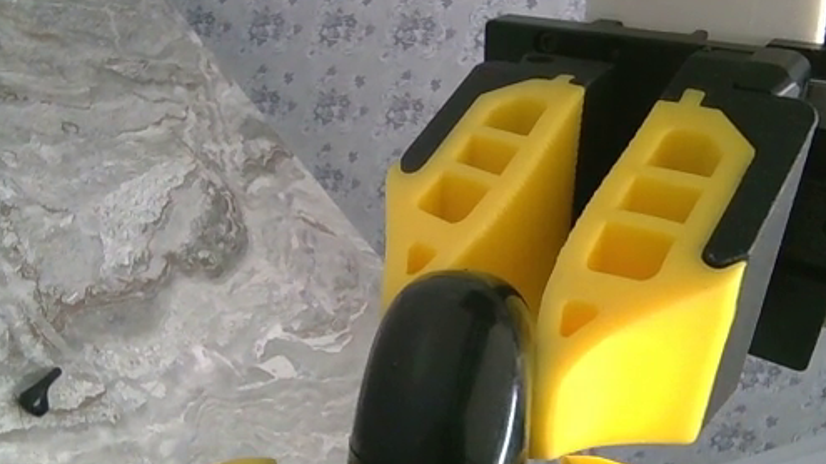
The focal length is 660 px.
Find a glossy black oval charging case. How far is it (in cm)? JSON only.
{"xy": [439, 429], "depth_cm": 6.9}
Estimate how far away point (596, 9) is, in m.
0.160
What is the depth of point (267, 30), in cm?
73.9
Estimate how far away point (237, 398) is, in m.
0.458
